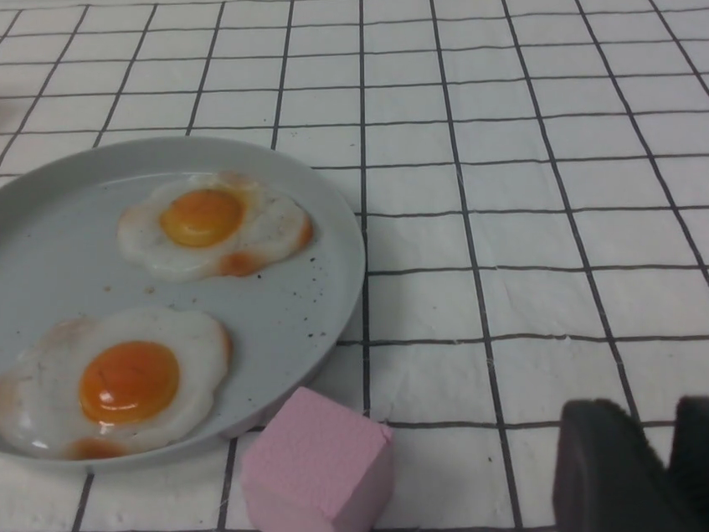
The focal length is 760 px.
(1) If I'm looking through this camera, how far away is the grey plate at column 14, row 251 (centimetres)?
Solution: 34.7
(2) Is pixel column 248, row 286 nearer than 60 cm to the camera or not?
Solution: yes
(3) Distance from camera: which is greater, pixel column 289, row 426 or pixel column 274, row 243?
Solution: pixel column 274, row 243
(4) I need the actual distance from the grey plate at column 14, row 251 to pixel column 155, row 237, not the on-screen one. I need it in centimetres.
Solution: 6.7
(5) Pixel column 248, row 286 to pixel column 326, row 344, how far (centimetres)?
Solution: 5.9
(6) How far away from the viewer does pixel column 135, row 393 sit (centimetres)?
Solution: 27.2
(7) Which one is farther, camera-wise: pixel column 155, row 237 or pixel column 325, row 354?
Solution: pixel column 155, row 237
